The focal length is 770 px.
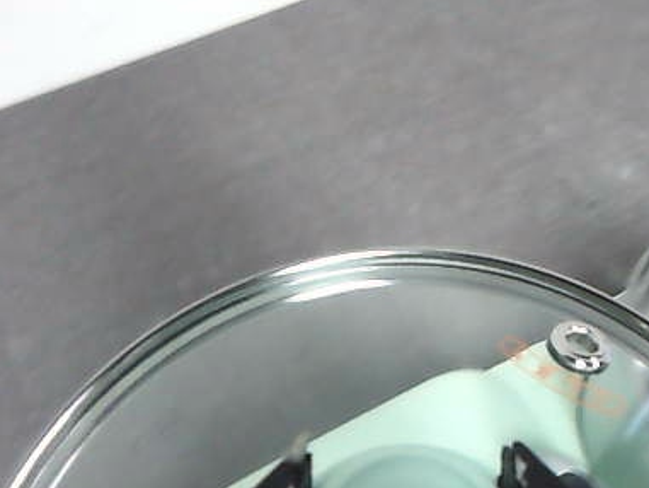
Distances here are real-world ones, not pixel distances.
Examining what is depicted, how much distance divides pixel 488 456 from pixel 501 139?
0.44 m

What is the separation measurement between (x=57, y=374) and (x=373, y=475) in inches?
15.65

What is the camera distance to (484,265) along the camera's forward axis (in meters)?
0.18

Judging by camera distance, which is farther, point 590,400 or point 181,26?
point 181,26

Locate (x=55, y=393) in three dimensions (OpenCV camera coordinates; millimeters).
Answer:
(-152, 86, 459)

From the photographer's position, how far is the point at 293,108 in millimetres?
581

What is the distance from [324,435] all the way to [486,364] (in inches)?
1.56

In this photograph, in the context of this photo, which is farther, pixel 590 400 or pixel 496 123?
pixel 496 123

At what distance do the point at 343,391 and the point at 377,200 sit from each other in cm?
36.7

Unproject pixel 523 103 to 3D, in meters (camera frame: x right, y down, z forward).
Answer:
(0.148, -0.105, 0.570)

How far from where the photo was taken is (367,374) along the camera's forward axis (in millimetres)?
169

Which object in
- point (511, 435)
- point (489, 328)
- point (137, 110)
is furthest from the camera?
point (137, 110)

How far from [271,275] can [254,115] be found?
0.42 meters

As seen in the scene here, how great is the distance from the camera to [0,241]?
1.724ft

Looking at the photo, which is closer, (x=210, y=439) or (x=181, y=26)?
(x=210, y=439)

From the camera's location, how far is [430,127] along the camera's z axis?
56.2 centimetres

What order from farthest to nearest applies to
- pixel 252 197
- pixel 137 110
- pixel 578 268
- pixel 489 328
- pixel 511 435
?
pixel 137 110, pixel 252 197, pixel 578 268, pixel 489 328, pixel 511 435

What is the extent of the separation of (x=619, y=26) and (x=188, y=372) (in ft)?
1.84

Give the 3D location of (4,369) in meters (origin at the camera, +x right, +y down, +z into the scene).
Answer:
(-0.184, 0.073, 0.470)

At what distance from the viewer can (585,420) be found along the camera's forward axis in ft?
0.49

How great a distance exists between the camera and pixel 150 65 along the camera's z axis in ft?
2.02

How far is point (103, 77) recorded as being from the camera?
24.03 inches

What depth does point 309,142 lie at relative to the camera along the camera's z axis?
0.56 m
